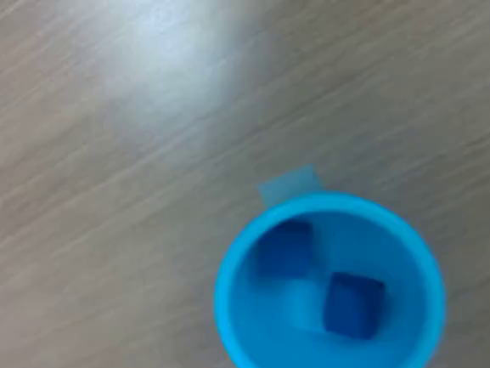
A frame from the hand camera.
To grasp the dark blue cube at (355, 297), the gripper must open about 31 mm.
